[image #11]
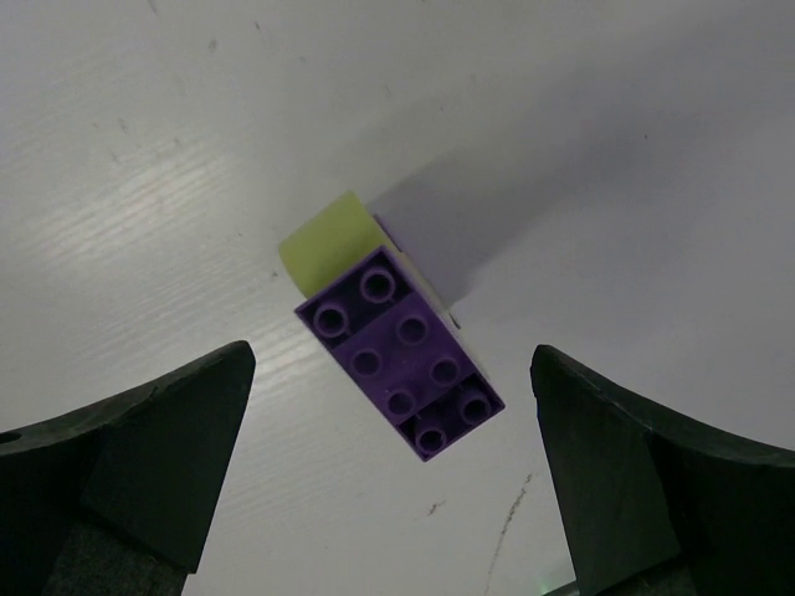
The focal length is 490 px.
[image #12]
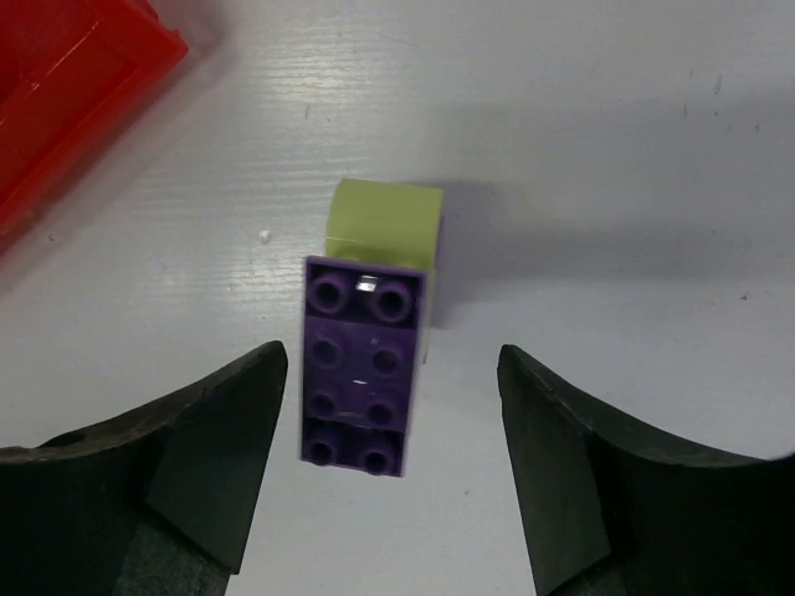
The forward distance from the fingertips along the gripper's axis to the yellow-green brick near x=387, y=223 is 1.0 in.
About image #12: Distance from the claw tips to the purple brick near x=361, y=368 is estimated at 0.7 in.
